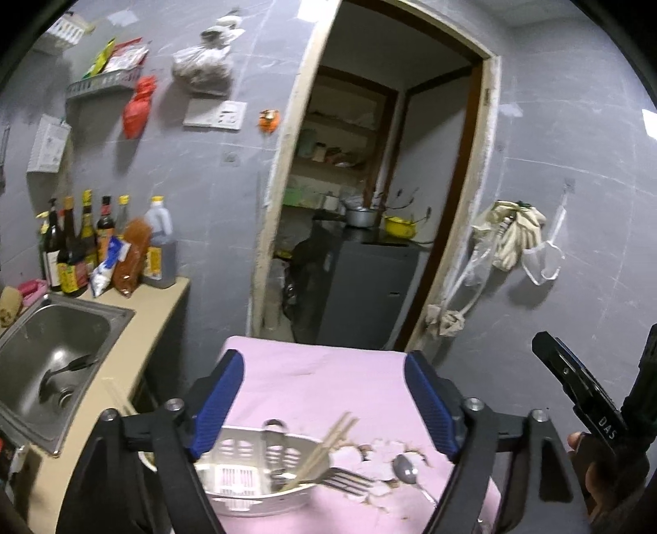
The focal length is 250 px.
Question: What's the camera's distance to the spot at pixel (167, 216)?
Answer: It's roughly 22.4 in from the lens.

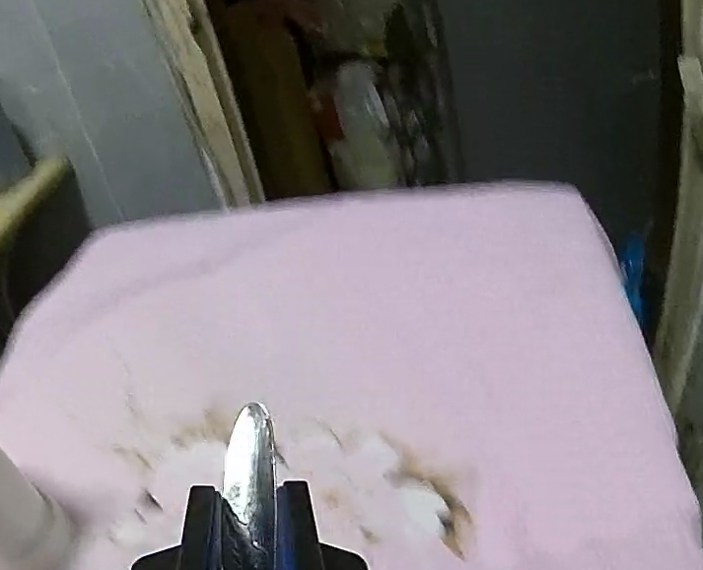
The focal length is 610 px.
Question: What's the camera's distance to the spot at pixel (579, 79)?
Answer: It's roughly 42.6 in from the lens.

